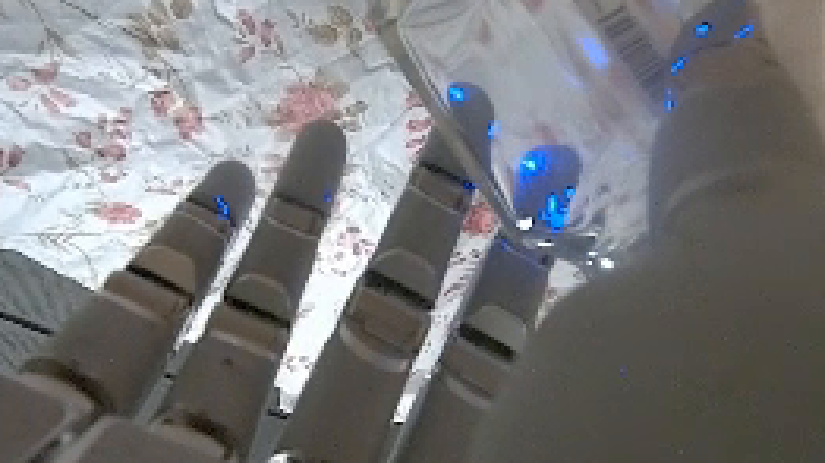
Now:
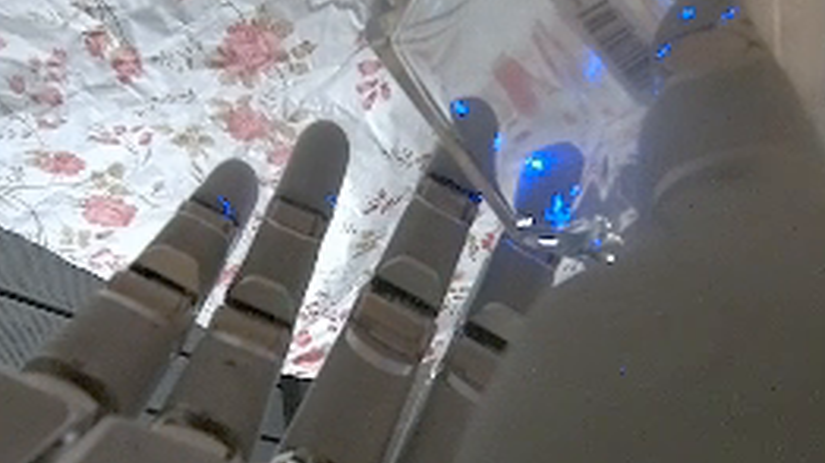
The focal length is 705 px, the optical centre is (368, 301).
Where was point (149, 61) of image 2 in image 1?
[209, 119]
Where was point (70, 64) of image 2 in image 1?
[135, 121]
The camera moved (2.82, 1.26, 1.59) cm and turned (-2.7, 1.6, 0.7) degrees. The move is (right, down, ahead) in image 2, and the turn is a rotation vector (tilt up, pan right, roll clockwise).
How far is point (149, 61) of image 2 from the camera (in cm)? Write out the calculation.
Same point in image 1: (209, 119)
Lens distortion: small, but non-square pixels can throw off triangulation
Depth by eye ≈ 64.8 cm
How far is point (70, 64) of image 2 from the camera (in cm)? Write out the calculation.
Same point in image 1: (135, 121)
Lens distortion: small, but non-square pixels can throw off triangulation
Depth by eye ≈ 64.3 cm
